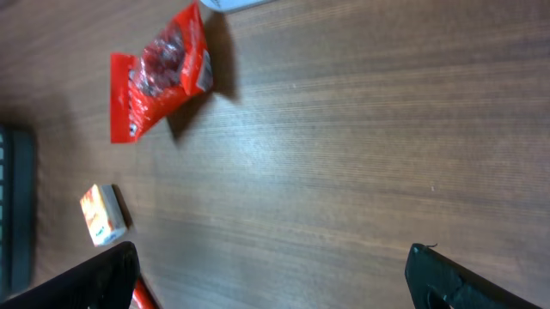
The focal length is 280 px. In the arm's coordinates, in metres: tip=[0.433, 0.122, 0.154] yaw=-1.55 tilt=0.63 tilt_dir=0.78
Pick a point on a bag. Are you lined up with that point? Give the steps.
Bag: at (157, 80)
Where the gripper would land if lowered straight down: (358, 197)
Gap right in the image ≈ -0.198 m
Gap up in the image ≈ 0.114 m
Image right, in the arm's axes = (cos(yaw), sin(yaw)) = (cos(-1.55), sin(-1.55)) = (0.021, -1.000)
Image up, in the arm's axes = (-sin(yaw), cos(yaw)) = (1.000, 0.021)
Move = gap right · image right + gap up · image up = -0.198 · (0.021, -1.000) + 0.114 · (1.000, 0.021) = (0.110, 0.200) m
New position = tip + move = (0.433, 0.122) + (0.110, 0.200) = (0.543, 0.322) m
Distance to move = √(0.110² + 0.200²) = 0.228 m
Lined up (within 0.02 m)? 0.228 ≥ 0.02, so no
